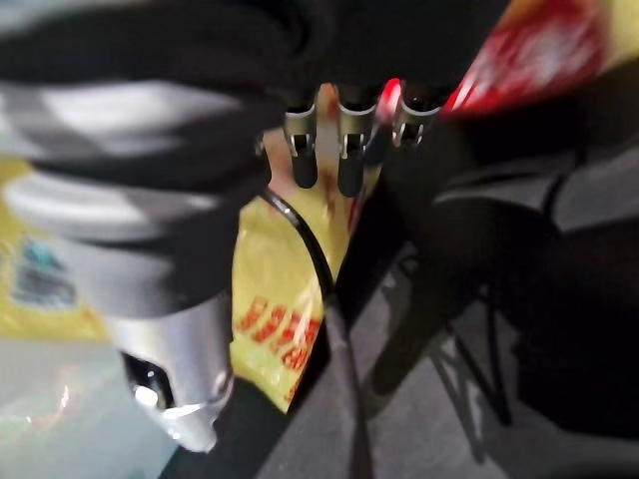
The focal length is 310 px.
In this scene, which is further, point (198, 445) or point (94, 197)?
point (198, 445)

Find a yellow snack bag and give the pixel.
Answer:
(265, 300)

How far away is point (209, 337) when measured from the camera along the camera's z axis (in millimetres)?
75

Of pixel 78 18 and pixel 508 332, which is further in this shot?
pixel 508 332

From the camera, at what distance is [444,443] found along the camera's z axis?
0.607 ft

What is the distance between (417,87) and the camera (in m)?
0.096

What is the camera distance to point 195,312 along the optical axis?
6.9 centimetres

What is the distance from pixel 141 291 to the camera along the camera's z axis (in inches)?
2.39

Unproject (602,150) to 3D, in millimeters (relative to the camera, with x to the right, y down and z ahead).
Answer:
(164, -58, 172)

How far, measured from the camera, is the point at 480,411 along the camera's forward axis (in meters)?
0.178

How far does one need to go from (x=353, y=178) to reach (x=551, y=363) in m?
0.142

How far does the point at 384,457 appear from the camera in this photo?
7.91 inches

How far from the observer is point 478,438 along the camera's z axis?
0.177 metres

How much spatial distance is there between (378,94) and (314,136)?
0.039 meters

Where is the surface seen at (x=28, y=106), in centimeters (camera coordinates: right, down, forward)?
(-3.8, -2.1, 4.3)

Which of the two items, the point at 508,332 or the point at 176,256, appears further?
the point at 508,332

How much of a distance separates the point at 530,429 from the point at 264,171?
0.194 meters

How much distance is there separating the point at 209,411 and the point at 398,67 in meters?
0.097
